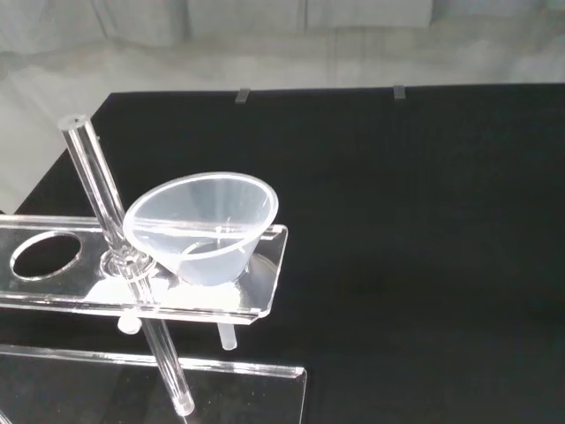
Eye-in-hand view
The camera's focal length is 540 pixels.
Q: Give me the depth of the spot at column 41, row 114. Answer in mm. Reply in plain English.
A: Close to 1392 mm.
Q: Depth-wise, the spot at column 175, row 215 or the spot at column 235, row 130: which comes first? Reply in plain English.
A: The spot at column 175, row 215 is closer.
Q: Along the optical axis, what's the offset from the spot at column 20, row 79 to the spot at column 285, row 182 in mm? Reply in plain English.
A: Just about -621 mm.
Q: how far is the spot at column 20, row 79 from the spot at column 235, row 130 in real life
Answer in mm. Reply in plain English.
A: Looks like 786 mm.
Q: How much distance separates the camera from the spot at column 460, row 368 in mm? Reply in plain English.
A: The depth is 466 mm.
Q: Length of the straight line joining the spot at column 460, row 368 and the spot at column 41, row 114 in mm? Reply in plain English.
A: Straight line: 1266 mm.
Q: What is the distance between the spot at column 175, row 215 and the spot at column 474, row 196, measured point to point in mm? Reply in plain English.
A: Somewhere around 425 mm.
